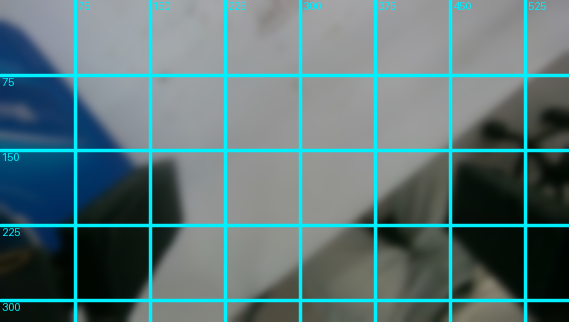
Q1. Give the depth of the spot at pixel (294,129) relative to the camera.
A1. about 0.325 m

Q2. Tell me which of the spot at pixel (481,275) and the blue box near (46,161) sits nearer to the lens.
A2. the blue box near (46,161)

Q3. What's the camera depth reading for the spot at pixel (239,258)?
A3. about 0.333 m

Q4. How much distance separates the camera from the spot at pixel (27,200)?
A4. about 0.169 m

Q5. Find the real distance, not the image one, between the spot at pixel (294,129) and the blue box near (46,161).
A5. about 0.219 m

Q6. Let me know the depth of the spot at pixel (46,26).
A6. about 0.301 m

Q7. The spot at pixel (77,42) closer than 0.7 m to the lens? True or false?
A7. true

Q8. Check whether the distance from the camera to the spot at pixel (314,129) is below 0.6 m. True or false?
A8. true

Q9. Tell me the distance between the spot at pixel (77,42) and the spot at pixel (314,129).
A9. about 0.269 m

